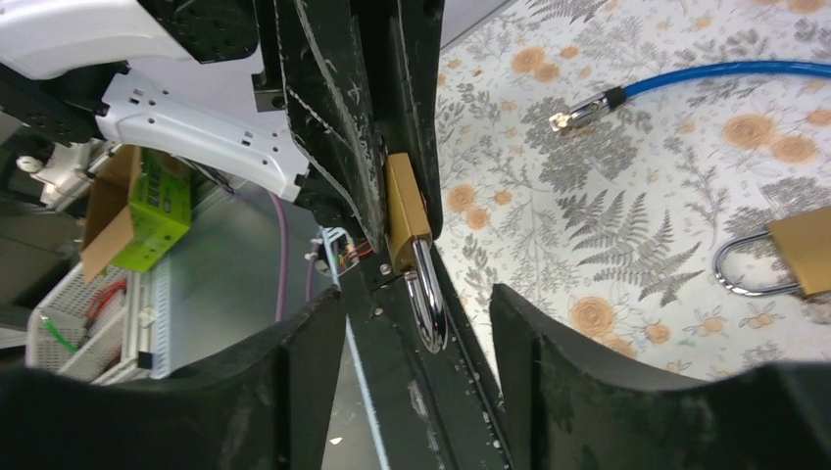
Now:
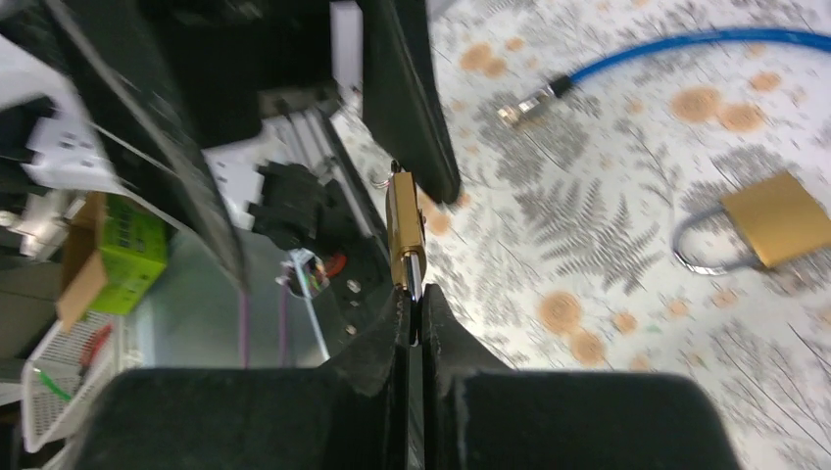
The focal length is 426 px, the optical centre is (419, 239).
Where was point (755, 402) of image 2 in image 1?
hidden
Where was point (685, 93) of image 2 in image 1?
[739, 119]
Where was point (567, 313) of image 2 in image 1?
[600, 319]
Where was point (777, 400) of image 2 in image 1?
hidden
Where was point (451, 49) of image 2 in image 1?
[503, 49]
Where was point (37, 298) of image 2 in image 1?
[38, 247]
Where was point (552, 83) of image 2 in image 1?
[605, 95]
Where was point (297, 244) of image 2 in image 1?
[337, 221]
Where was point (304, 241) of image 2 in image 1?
[344, 219]
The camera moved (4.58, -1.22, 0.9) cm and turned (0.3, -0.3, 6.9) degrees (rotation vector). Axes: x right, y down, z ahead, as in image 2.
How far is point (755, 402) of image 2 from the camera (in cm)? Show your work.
In image 1: hidden, so can't triangulate
Depth by eye ~ 30.7 cm
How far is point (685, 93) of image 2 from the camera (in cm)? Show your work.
In image 1: (739, 119)
Lens distortion: small
With the camera's turn undone = (739, 119) rotated by (-0.3, 0.3, -6.9) degrees = (725, 83)
Shift in x = 725 - 685 = 40 px
Pixels from centre = 725 - 419 = 306 px
Depth = (focal length * move right - pixels from centre * move ahead) / shift = (426 * 4.58 - 306 * 0.9) / 40 = (1951.08 - 275.4) / 40 = 1675.68 / 40 = 41.9 cm
